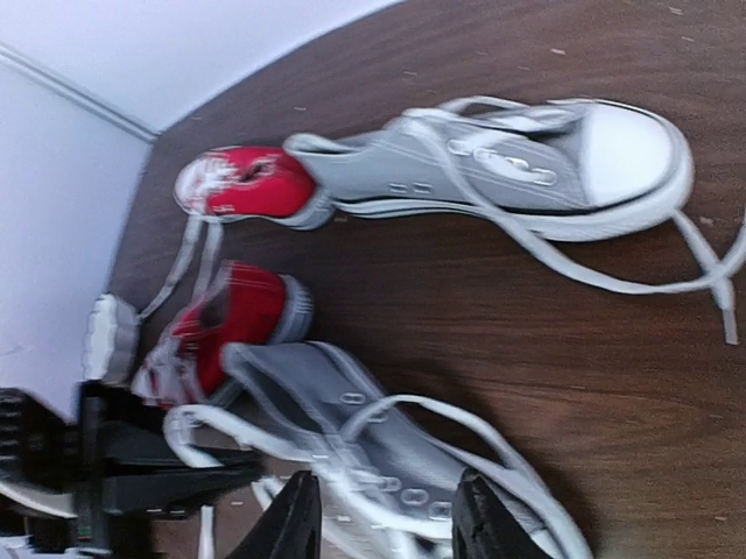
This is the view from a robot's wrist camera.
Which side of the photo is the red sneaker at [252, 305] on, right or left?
left
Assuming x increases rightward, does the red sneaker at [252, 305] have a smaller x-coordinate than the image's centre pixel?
yes
